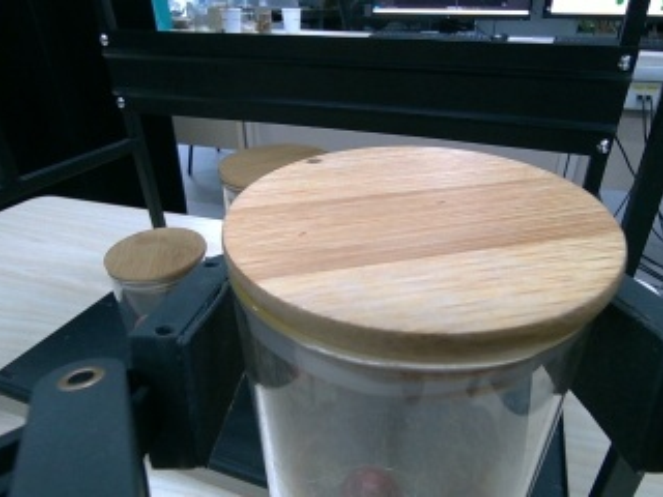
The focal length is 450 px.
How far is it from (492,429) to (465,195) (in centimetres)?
3.9

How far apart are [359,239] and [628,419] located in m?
0.053

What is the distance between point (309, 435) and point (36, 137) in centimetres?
165.3

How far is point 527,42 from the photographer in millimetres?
268

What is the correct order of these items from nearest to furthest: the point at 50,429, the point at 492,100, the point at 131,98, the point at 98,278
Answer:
the point at 50,429 → the point at 492,100 → the point at 131,98 → the point at 98,278

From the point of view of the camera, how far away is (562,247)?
0.208ft

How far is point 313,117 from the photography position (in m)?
0.347

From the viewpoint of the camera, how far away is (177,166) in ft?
5.139

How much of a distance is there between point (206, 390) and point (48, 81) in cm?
164.6

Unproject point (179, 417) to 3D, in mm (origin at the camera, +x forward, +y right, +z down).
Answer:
(70, -23, 26)

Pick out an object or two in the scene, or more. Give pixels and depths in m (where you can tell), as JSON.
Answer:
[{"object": "pale wooden lid", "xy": [423, 239], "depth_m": 0.066}, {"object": "clear jar", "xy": [417, 413]}]

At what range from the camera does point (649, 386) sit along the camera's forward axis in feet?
0.213

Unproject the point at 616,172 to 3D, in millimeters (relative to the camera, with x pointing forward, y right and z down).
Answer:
(1423, 938, -249)

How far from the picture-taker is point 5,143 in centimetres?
31.7

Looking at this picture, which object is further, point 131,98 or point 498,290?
point 131,98

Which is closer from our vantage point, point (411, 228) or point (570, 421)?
point (411, 228)

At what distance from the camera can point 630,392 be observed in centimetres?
6.9

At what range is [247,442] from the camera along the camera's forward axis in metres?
0.286
